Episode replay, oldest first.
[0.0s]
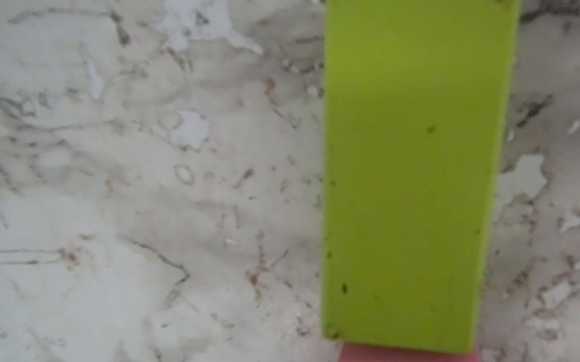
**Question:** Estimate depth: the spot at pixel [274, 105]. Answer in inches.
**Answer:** 3.4 inches

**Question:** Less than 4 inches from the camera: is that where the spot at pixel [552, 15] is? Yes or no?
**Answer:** yes

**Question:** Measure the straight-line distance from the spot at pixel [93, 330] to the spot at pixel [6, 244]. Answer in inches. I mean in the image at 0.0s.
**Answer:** 1.1 inches

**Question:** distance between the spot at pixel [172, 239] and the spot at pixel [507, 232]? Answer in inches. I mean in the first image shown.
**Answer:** 3.0 inches

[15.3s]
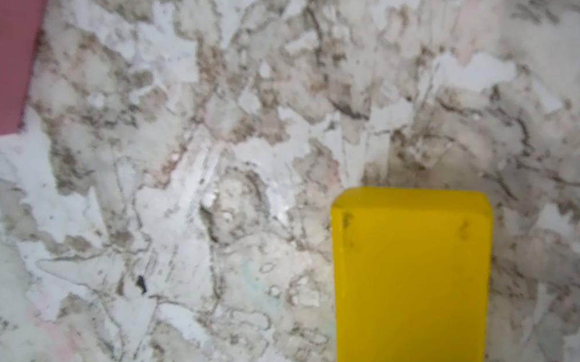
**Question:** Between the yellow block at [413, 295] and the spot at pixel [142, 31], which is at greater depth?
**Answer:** the spot at pixel [142, 31]

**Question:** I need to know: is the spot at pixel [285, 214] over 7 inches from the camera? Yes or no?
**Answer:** no

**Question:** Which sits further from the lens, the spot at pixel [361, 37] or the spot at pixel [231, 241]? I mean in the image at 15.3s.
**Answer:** the spot at pixel [231, 241]

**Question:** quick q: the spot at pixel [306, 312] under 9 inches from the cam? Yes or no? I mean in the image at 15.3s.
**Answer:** yes

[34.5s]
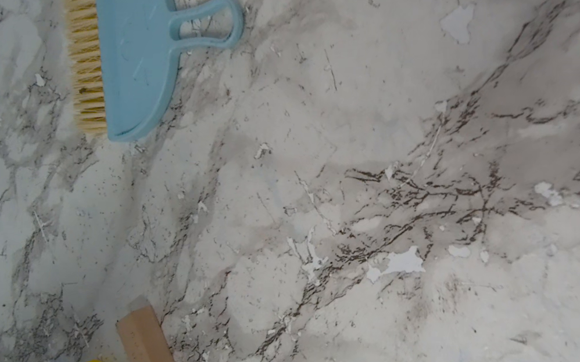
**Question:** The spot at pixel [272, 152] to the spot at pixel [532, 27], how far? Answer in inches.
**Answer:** 5.8 inches

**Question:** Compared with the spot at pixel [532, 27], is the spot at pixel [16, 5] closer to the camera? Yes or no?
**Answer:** no

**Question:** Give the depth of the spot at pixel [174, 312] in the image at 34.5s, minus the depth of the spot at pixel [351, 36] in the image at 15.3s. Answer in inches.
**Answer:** 8.7 inches

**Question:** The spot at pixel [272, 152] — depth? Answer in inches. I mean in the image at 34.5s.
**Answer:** 9.3 inches

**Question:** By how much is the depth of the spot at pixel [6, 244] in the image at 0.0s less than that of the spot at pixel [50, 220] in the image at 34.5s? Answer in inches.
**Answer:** 10.9 inches

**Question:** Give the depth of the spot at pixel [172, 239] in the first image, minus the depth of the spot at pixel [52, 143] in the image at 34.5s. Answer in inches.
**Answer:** -11.0 inches

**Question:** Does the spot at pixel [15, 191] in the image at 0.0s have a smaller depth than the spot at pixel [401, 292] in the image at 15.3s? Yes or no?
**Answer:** no

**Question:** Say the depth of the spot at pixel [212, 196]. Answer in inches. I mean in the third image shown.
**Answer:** 10.6 inches

